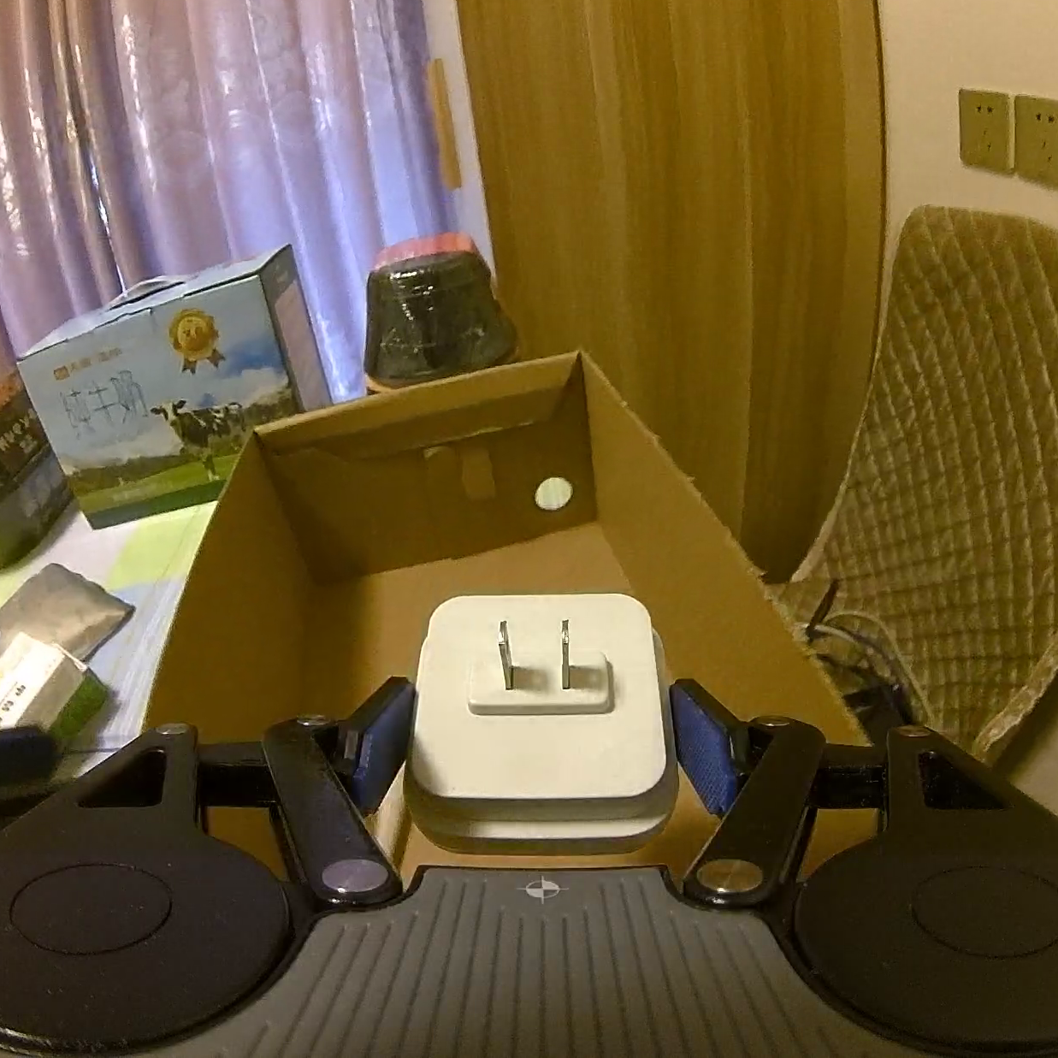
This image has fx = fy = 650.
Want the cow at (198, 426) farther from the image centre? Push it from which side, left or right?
right
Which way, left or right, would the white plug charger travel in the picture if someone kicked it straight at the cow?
left
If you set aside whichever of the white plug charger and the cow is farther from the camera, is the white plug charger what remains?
yes
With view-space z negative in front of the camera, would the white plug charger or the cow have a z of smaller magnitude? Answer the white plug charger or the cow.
the white plug charger
